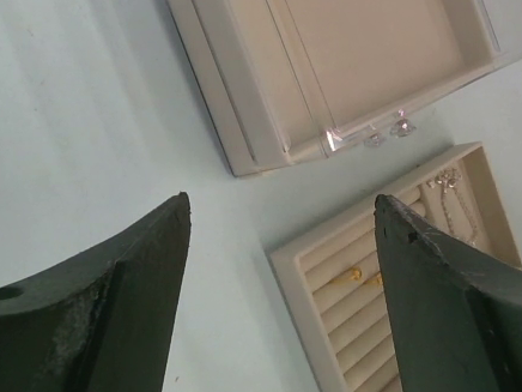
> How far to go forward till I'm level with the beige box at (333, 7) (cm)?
~19.9 cm
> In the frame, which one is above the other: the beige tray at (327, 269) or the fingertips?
The fingertips
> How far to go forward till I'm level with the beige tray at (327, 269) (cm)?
~6.1 cm
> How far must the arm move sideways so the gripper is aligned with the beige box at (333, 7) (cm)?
Right: 3.6 cm
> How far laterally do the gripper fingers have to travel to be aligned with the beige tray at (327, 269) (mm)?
Right: 31 mm
